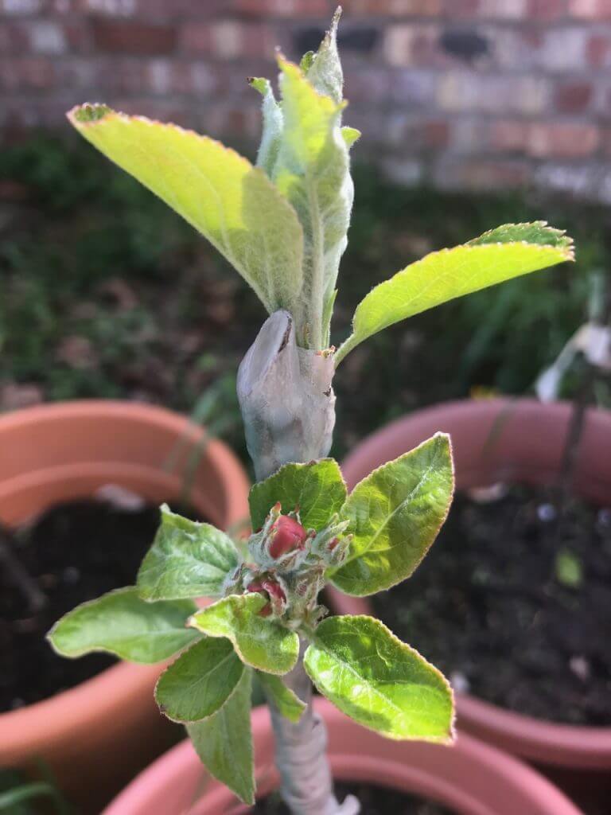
Prompt: How far away from the viewer does the red brick located at (229, 39) sit? Answer in feet.
Response: Its depth is about 8.0 feet.

Prompt: How long is the red brick located at (229, 39)? Answer in feet.
Response: It's 0.7 feet long.

